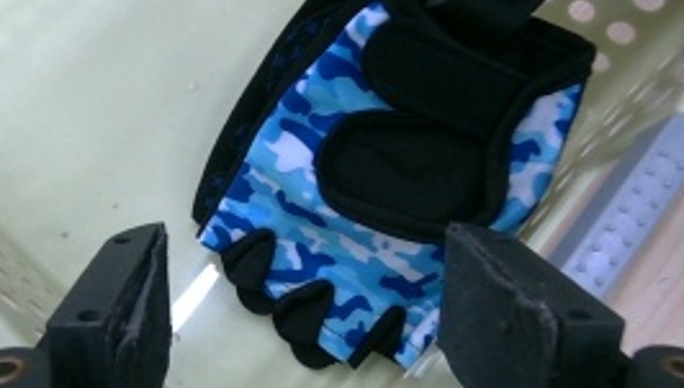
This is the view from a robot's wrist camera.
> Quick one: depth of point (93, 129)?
22.1 cm
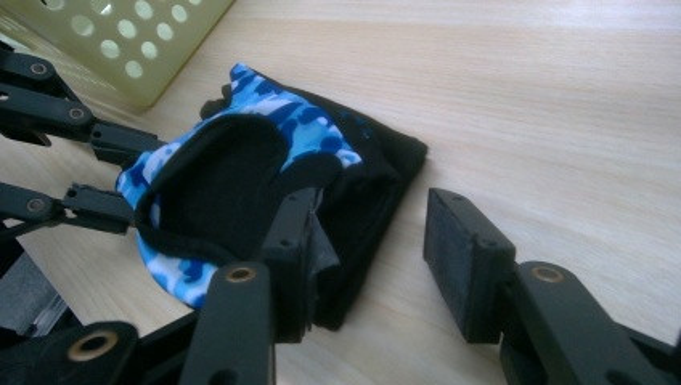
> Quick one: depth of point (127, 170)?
13.7 cm
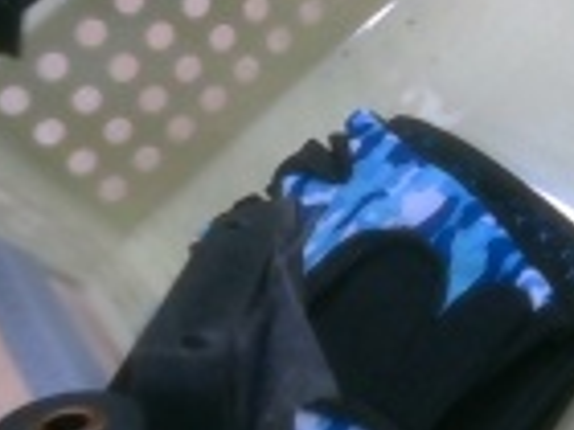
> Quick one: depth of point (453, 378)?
20.6 cm
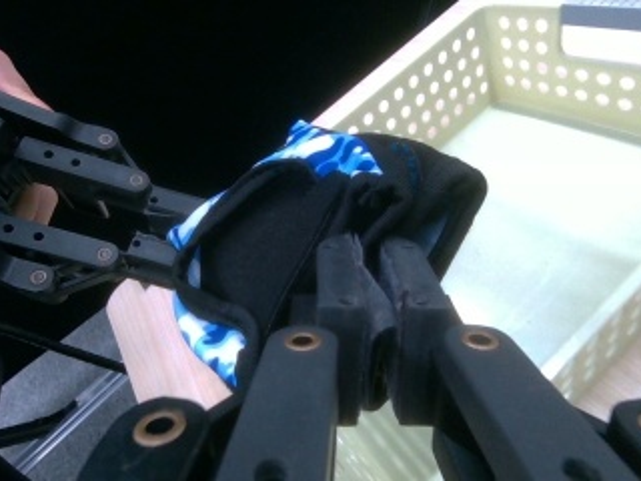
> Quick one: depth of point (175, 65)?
81.6 cm
